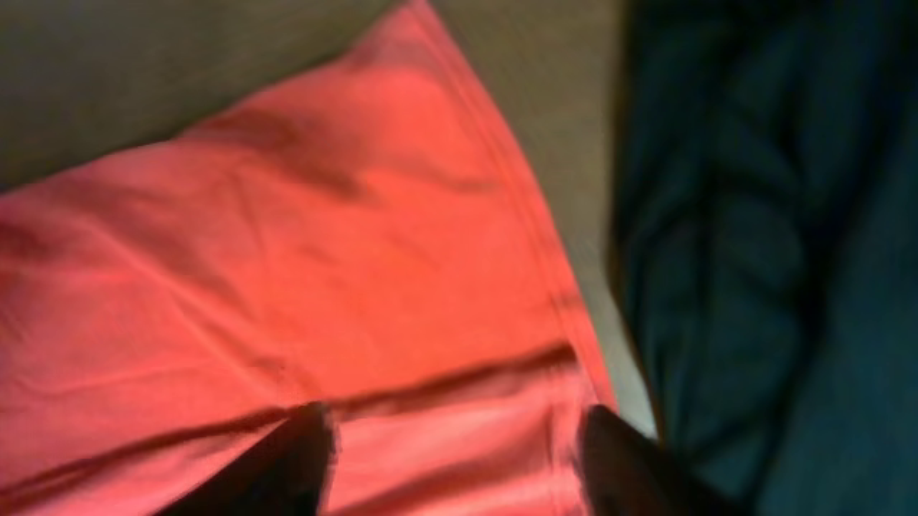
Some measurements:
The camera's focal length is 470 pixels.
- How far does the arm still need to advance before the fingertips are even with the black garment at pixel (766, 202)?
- 0.127 meters along the approach axis.
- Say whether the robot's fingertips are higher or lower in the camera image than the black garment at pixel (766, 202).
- The robot's fingertips are lower in the camera image.
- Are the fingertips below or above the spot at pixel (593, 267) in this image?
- The fingertips appear below the spot at pixel (593, 267) in the image.
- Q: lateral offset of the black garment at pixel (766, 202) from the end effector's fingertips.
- Approximately 0.138 meters right.
